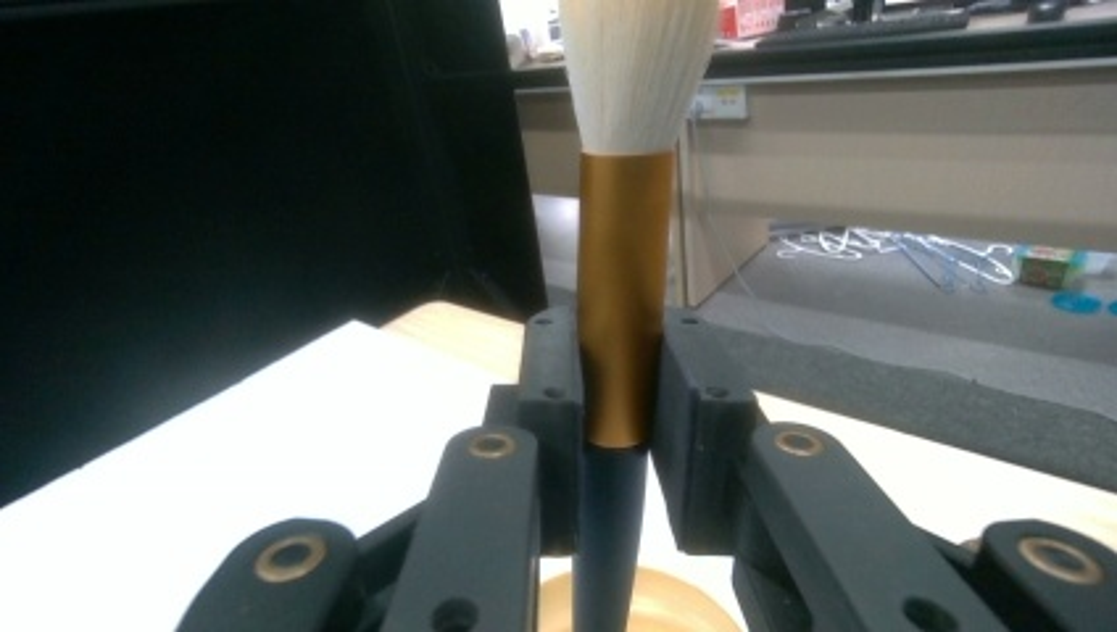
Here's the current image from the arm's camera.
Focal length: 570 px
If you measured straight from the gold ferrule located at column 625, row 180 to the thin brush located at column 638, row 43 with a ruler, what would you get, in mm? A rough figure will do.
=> 19 mm
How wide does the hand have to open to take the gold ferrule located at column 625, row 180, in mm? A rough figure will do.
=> 14 mm
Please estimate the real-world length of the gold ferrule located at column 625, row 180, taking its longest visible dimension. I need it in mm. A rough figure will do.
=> 48 mm
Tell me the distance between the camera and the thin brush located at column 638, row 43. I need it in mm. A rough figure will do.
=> 76 mm
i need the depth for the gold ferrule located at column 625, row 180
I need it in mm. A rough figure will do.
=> 85 mm
